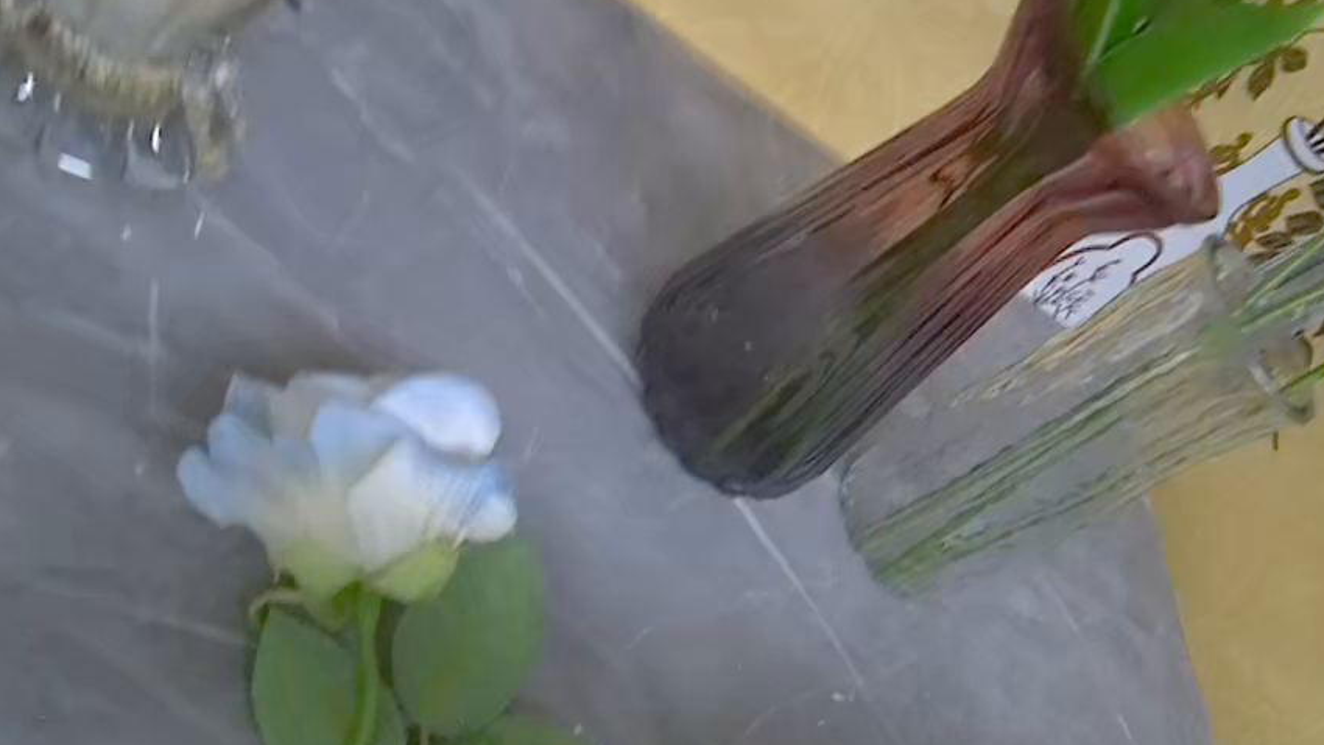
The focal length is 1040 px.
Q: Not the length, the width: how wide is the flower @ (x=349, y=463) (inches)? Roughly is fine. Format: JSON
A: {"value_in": 2}
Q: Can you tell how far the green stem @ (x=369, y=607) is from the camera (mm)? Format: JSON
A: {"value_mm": 301}
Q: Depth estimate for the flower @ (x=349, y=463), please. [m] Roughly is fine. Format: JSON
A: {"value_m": 0.28}
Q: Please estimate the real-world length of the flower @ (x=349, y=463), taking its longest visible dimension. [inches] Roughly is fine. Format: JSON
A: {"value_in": 3}
